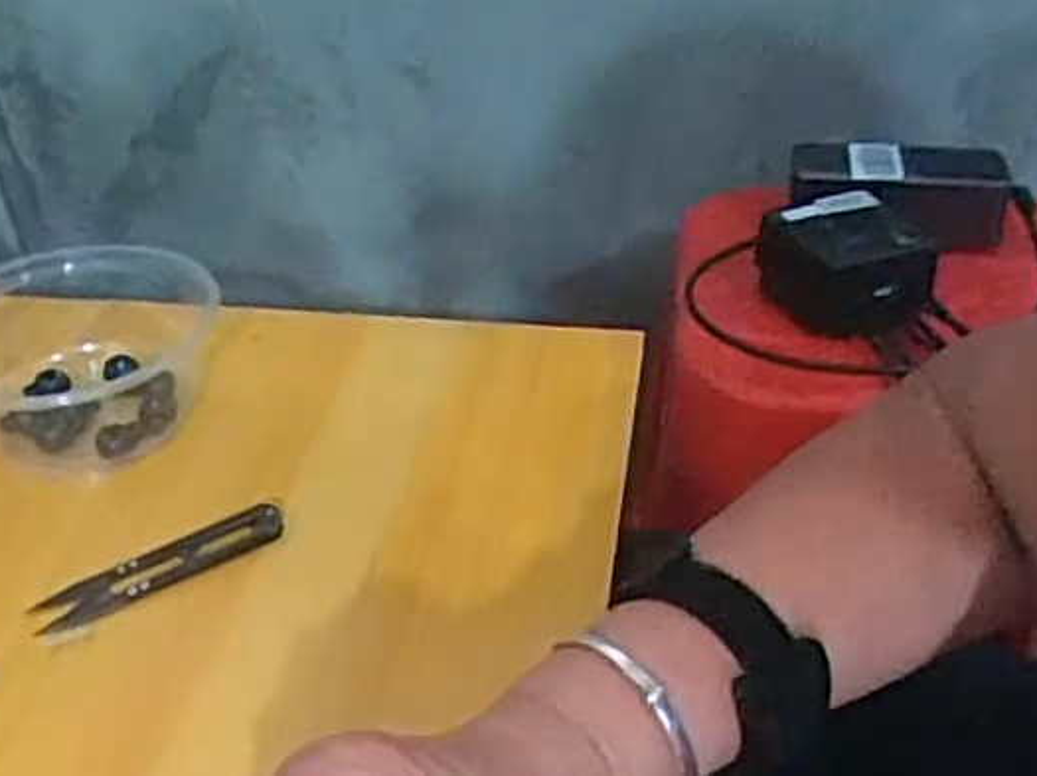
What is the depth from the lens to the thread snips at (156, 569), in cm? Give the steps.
Edges: (34, 635), (285, 524)
Real span across the view: about 11.0 cm
Span in the image = sqrt((285 - 34)^2 + (635 - 524)^2) = 274 px
Focal length: about 1210 px
Depth = focal length * real span / span in the image = 1210 * 11.0 / 274 = 48.6 cm
